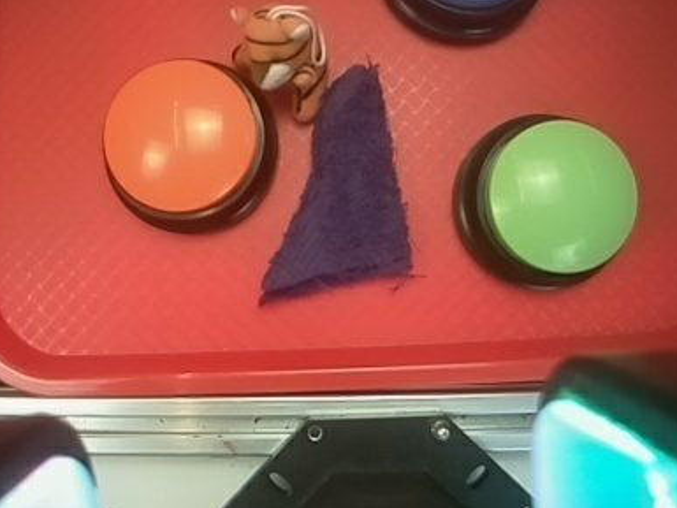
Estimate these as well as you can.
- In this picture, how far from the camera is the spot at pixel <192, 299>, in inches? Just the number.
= 11.6
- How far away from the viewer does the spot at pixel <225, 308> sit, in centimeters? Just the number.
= 29.6
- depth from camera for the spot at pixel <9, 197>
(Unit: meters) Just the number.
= 0.294
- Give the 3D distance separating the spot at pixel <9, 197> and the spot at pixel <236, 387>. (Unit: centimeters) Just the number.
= 15.5
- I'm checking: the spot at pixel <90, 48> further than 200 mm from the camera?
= Yep.
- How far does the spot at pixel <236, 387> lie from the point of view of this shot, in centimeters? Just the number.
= 28.7
